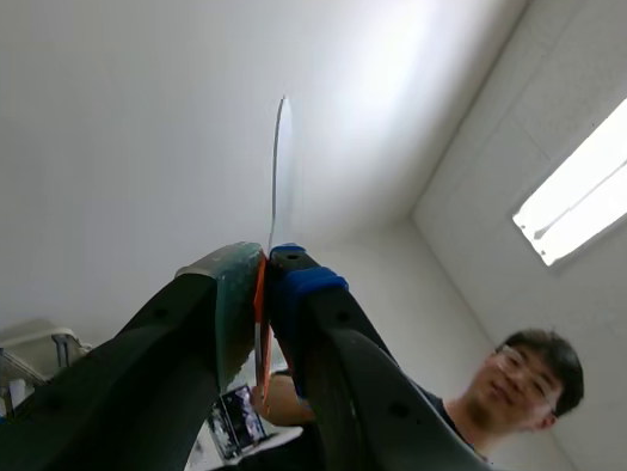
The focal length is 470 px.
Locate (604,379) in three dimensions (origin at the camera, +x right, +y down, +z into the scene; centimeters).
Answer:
(126.9, 62.7, 200.3)

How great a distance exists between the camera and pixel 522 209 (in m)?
2.073

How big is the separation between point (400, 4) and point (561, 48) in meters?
0.615

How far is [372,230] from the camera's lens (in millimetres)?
2898

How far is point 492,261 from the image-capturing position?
7.914 ft

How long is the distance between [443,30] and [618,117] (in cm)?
63.4

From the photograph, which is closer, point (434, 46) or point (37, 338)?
point (434, 46)

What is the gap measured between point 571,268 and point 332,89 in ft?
4.075

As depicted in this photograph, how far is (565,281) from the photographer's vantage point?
200.3cm

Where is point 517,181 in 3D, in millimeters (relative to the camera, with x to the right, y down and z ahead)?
(885, -235, 2032)

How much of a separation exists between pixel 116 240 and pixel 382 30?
3.893ft

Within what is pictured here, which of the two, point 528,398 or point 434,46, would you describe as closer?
point 528,398

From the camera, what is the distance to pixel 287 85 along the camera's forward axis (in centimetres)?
148.0

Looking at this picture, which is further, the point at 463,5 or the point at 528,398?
the point at 463,5

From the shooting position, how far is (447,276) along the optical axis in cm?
291.9

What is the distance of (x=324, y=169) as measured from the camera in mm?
2016

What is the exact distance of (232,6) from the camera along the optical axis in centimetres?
116.0

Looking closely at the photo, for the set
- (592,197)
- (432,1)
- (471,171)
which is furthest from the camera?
(471,171)

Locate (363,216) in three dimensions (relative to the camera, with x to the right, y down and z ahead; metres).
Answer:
(0.282, -0.102, 2.645)

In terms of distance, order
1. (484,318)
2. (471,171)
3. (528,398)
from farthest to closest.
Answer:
(484,318) → (471,171) → (528,398)

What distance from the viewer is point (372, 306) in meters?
2.807

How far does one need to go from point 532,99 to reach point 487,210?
0.641 metres

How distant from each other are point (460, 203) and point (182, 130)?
1582 mm
